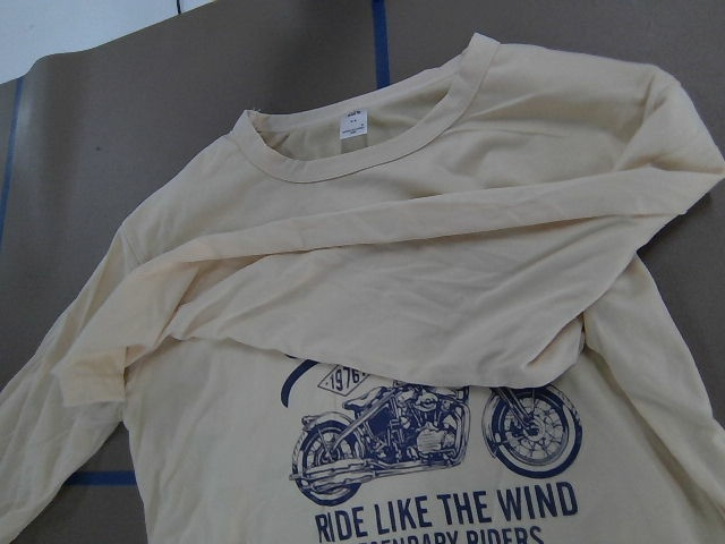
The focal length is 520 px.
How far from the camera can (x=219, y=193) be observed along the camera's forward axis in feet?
1.33

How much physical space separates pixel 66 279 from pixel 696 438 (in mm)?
475

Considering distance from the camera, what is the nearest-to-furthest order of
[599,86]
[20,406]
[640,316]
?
[640,316] → [599,86] → [20,406]

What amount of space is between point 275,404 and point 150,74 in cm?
32.9

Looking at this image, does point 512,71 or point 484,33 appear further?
point 484,33

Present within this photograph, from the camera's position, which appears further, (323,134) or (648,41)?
(323,134)

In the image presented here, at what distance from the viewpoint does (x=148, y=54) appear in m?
0.49

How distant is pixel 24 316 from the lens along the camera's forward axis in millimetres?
467

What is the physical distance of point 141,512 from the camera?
375 mm

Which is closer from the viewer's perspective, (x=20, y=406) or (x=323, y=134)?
(x=323, y=134)

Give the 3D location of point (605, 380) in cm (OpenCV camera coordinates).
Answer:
(13.0, 5.9, 28.2)

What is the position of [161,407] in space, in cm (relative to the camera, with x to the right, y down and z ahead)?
(-14.9, 10.1, 38.5)

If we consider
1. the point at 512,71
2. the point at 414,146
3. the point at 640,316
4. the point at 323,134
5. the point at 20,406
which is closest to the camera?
the point at 640,316

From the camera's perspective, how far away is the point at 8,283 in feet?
1.59

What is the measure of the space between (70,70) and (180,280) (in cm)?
29.5

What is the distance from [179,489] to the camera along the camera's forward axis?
363 millimetres

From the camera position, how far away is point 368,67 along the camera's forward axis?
0.39 meters

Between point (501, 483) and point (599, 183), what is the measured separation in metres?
0.17

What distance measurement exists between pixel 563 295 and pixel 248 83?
0.30 m

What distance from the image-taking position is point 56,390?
420 mm

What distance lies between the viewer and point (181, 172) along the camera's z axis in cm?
42.4

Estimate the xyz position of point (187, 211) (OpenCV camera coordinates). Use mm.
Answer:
(-138, -46, 411)

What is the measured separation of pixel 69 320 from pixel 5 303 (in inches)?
4.22
